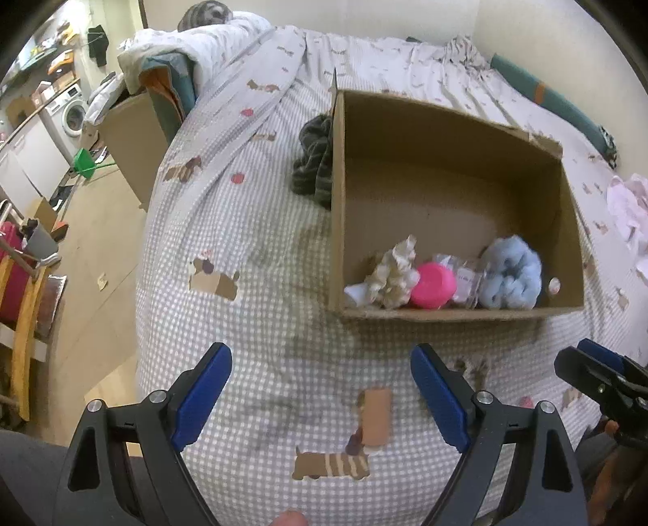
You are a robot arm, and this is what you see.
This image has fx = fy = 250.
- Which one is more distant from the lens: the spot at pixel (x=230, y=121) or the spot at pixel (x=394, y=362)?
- The spot at pixel (x=230, y=121)
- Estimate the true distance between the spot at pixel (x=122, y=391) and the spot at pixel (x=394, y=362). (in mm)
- 712 mm
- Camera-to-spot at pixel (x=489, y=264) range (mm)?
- 233 mm
